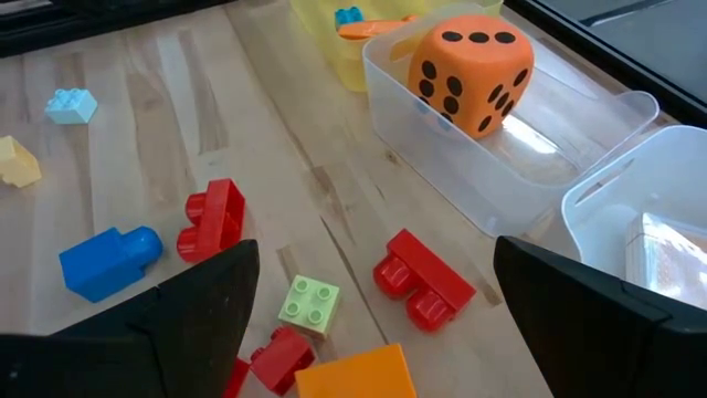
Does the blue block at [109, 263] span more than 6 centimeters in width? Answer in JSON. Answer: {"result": false}
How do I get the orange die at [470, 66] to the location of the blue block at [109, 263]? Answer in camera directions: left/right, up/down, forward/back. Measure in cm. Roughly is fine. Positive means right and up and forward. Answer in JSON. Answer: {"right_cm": -26, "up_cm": -15, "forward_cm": -3}
